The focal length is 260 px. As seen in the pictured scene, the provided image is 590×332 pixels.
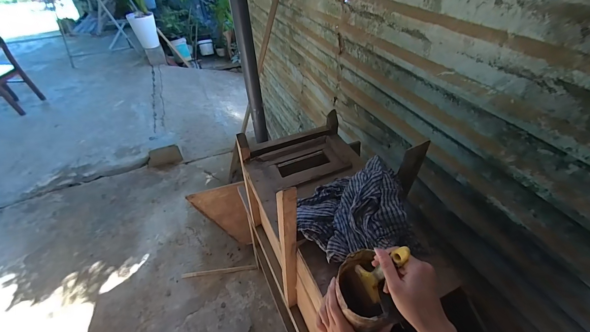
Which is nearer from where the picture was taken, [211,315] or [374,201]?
[374,201]

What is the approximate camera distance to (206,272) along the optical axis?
1582mm

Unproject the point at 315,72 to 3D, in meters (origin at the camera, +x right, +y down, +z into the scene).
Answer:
(0.105, -0.481, 1.344)

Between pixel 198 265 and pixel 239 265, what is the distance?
0.854 ft

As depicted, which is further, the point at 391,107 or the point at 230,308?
the point at 230,308

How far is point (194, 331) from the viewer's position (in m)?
1.359

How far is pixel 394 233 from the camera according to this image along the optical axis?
1.852ft

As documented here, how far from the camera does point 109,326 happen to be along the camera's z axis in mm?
1390

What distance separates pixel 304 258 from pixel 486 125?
0.510 metres

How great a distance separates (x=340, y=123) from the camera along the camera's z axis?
126.1 cm

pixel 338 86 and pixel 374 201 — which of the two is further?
pixel 338 86

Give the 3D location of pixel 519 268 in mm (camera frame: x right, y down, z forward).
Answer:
(527, 241, 611)

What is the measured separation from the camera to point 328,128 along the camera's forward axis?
3.075 feet

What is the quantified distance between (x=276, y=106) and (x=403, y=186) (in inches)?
68.78

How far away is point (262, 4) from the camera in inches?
77.01

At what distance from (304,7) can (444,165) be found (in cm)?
101.4

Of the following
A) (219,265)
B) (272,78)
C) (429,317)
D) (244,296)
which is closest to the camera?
(429,317)

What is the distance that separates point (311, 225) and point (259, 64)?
4.519 feet

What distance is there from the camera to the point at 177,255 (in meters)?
1.685

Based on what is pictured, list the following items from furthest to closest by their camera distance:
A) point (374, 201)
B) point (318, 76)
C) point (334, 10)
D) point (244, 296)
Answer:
point (244, 296) → point (318, 76) → point (334, 10) → point (374, 201)

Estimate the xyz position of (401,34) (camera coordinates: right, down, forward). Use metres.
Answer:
(0.303, -0.373, 0.741)

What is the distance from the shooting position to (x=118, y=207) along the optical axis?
2036 millimetres

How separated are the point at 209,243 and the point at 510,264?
157.7 centimetres
